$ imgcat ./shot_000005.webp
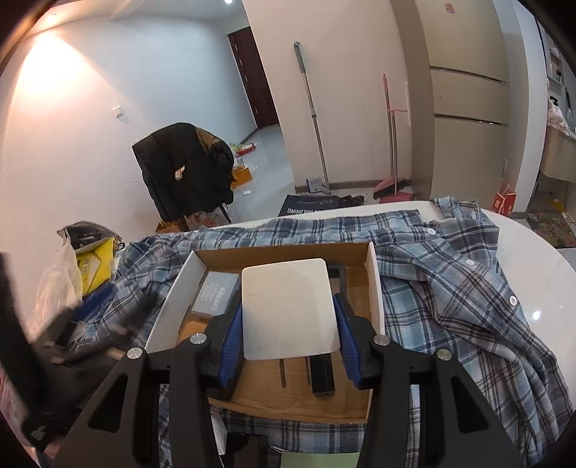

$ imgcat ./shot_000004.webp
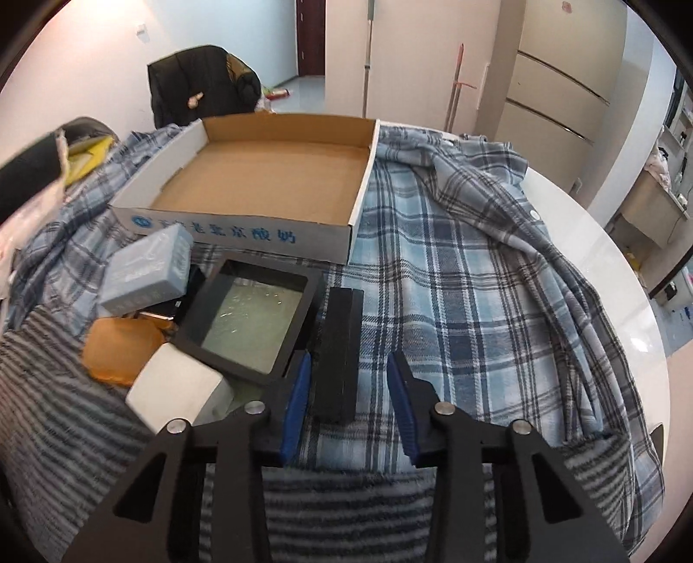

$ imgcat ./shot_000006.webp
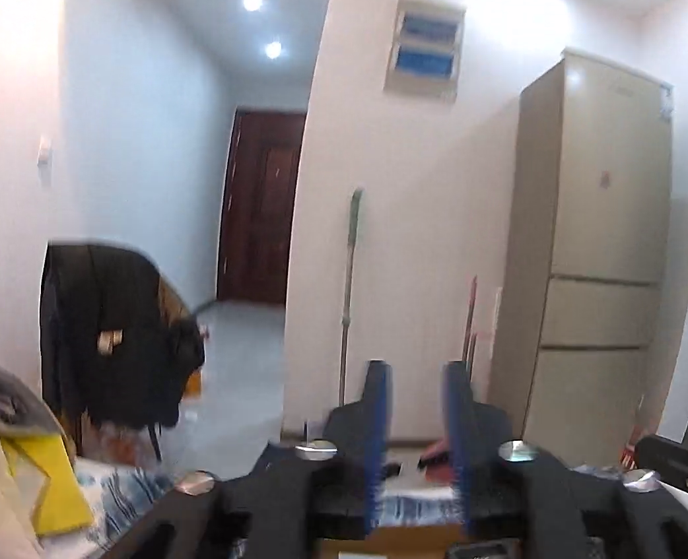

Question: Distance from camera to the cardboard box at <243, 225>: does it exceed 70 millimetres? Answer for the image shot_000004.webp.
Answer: yes

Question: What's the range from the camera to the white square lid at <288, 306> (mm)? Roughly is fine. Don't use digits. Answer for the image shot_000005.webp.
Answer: one hundred four millimetres

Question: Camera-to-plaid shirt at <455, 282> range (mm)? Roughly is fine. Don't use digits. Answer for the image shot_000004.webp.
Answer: one hundred eighty-five millimetres

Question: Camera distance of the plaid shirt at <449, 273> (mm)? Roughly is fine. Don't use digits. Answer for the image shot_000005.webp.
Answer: one hundred ninety-five millimetres

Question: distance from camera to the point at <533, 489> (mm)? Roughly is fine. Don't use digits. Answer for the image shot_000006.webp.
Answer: sixty-one millimetres

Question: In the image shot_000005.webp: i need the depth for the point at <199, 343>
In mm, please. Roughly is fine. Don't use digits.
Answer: seventy-three millimetres

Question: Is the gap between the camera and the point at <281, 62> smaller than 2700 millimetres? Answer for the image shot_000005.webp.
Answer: yes

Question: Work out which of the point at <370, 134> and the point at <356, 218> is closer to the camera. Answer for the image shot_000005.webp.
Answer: the point at <356, 218>

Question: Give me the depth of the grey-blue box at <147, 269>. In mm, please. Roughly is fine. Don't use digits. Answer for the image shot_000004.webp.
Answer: one hundred twenty-two millimetres

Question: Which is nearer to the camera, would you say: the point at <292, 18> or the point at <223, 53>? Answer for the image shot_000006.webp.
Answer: the point at <292, 18>

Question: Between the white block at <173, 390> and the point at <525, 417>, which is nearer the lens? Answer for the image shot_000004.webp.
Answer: the white block at <173, 390>

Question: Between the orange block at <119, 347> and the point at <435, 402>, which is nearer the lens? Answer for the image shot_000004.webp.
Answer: the point at <435, 402>

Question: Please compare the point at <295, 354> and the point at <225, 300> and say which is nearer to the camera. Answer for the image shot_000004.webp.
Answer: the point at <295, 354>

